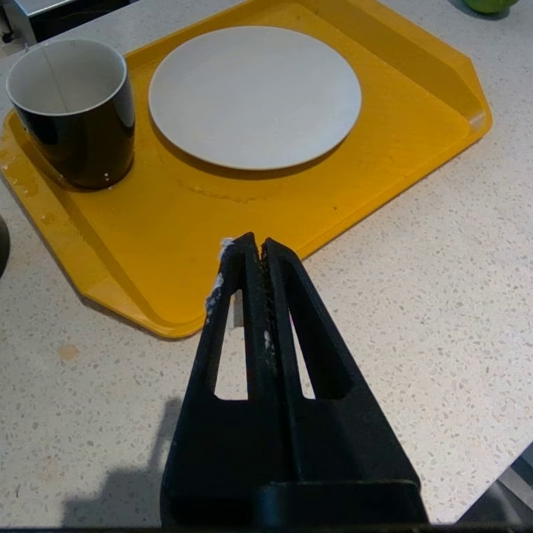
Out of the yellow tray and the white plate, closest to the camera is the yellow tray.
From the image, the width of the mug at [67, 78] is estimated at 8.7 cm.
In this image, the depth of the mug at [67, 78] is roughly 41.1 cm.
